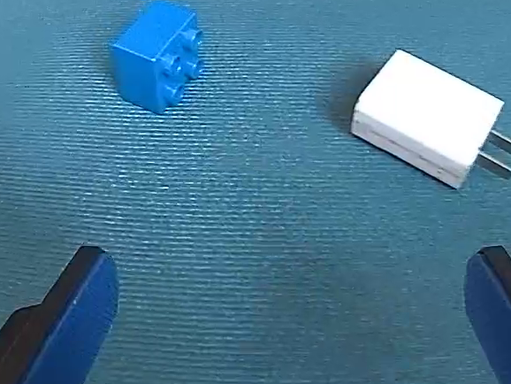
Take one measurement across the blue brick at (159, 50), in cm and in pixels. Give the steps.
Actual span ≈ 4.6 cm
Endpoints: (125, 101), (189, 8)
Span in the image = √((189 - 125)² + (101 - 8)²) = 113 px
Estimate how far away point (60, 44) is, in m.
0.25
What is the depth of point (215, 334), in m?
0.16
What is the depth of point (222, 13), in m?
0.27
